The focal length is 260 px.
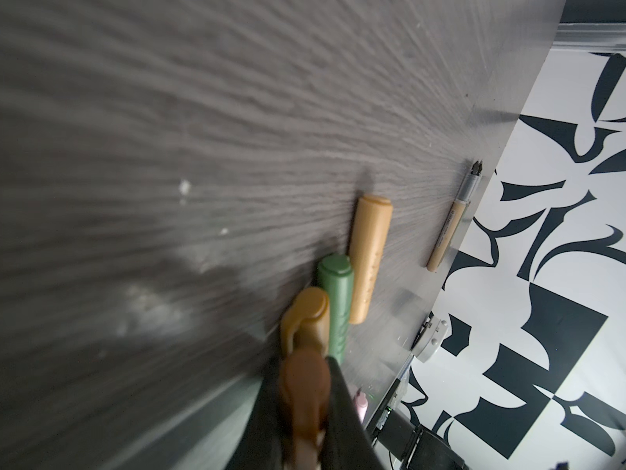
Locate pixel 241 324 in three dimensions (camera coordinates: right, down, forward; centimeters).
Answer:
(-2.0, 2.3, 7.2)

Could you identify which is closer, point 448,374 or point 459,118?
point 459,118

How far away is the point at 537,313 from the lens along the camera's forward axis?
0.65 metres

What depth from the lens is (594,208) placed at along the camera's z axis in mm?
573

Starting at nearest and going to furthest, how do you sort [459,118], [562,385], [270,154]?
[270,154] → [459,118] → [562,385]

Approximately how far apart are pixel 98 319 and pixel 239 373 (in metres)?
0.05

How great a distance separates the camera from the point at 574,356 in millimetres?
624

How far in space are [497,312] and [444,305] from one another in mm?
119

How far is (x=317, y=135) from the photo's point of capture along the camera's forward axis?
0.07m

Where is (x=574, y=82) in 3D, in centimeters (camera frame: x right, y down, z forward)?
(54.6, -29.9, 56.3)

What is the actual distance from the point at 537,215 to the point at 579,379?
35.1 centimetres

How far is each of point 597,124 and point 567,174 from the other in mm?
100

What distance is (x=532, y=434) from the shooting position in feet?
2.26

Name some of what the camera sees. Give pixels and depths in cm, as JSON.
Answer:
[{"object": "brown pen cap", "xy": [305, 387], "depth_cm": 7.0}]

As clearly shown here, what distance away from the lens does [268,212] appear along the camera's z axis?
6.3cm

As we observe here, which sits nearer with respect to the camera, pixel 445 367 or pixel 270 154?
pixel 270 154

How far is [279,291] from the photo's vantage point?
0.08 meters

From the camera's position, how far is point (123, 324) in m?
0.04
